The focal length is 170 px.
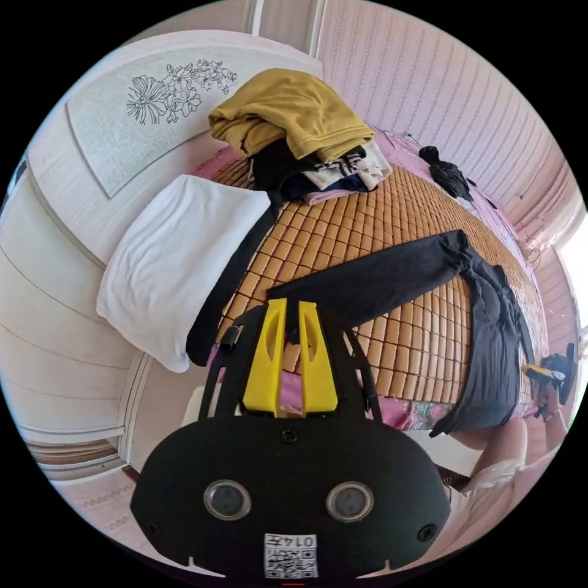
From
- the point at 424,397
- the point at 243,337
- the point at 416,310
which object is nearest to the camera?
the point at 243,337

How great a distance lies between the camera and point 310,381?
0.069 meters

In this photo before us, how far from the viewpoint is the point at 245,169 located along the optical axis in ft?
1.204

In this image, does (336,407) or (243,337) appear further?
(243,337)

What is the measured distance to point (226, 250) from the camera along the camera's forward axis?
206mm

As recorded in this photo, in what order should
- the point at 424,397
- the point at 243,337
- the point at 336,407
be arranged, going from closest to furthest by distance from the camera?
the point at 336,407, the point at 243,337, the point at 424,397

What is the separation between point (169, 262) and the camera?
0.651 ft

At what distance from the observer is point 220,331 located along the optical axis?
8.67 inches

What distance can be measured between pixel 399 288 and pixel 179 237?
0.360 meters

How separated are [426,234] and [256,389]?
0.476 metres

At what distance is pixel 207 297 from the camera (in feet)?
0.641

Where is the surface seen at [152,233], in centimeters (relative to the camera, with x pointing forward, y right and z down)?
(20.8, -23.3, -10.8)

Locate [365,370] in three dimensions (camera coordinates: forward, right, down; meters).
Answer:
(0.074, 0.033, 0.033)

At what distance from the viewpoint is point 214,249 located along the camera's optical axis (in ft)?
0.660

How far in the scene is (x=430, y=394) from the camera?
7.83 inches

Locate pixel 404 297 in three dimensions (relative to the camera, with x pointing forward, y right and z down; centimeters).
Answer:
(25.3, 17.9, -0.4)

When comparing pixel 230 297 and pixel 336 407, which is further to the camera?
pixel 230 297

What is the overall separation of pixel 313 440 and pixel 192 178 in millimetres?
399

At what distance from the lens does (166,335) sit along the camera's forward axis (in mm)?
179

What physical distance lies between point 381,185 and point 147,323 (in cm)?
62.1

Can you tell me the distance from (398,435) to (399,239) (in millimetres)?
369

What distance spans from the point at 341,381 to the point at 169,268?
244mm

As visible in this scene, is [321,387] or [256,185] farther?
[256,185]
